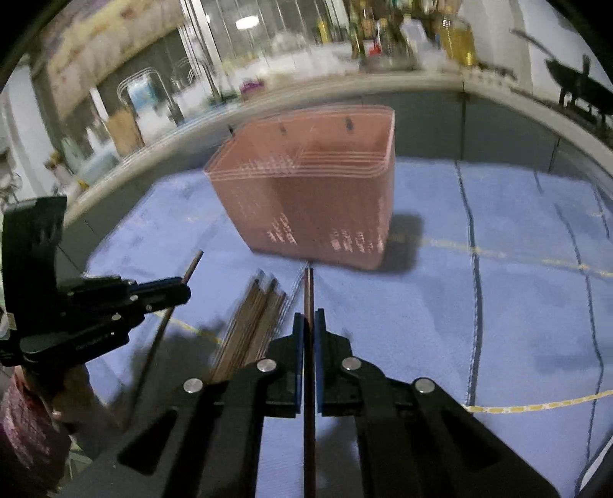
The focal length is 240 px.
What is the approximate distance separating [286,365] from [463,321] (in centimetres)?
14.9

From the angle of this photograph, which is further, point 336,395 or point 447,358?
point 447,358

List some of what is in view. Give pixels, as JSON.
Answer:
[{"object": "darker chopstick", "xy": [308, 291]}]

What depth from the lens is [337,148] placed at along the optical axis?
0.216 metres

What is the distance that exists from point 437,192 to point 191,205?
1.286 feet

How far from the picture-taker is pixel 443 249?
20.4cm

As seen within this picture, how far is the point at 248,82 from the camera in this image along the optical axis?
742mm

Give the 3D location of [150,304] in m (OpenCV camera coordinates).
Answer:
(-0.115, 0.031, 0.141)

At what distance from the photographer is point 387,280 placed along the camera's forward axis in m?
0.198

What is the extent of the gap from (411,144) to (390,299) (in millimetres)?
656

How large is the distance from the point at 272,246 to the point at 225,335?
0.101m

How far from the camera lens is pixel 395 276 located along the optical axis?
7.77 inches

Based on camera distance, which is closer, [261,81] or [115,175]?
[115,175]

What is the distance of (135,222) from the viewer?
1.338 feet

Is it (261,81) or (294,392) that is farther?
(261,81)

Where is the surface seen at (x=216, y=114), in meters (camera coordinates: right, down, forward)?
(-0.262, -0.417, 0.535)

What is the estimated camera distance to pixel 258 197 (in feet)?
0.621

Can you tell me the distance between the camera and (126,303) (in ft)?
0.392
